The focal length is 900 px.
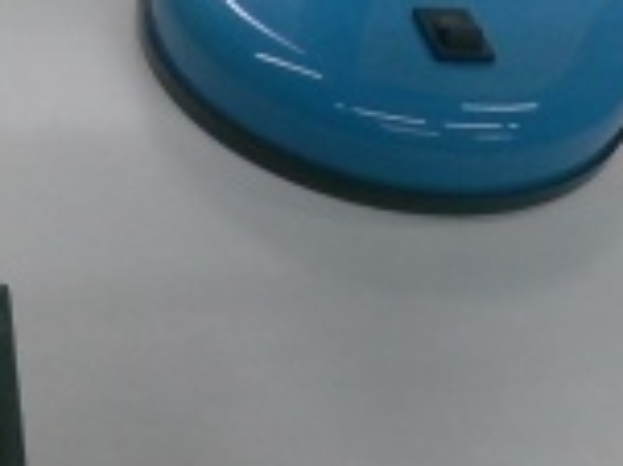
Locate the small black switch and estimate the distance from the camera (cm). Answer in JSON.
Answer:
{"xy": [451, 30], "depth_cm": 22.8}

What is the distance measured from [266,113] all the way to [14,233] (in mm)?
64

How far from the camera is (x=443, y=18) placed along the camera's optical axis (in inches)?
9.12

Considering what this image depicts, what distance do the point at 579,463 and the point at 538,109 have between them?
8.8cm

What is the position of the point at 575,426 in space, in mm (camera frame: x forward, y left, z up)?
(182, -54, -40)

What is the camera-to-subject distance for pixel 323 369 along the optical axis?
18.1cm

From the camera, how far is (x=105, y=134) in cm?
21.9

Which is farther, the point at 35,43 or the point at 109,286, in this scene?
the point at 35,43

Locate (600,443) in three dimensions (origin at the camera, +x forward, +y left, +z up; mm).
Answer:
(181, -59, -43)

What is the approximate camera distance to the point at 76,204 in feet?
0.66

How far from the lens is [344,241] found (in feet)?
0.68

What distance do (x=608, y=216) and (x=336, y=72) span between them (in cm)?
7.9

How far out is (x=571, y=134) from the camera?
22.4 centimetres

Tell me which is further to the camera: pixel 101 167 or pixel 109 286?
pixel 101 167

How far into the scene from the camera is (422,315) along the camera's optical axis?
19.6 centimetres

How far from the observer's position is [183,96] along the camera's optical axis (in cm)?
22.7

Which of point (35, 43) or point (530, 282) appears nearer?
point (530, 282)

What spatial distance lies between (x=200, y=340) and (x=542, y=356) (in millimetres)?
74
